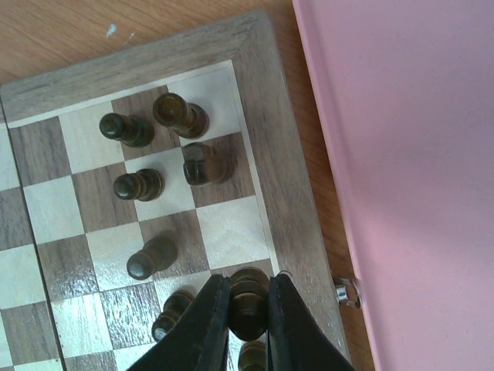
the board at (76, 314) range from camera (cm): 16
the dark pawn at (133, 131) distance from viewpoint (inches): 5
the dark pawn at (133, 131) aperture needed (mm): 13
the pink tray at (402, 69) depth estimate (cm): 15
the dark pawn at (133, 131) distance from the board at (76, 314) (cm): 10
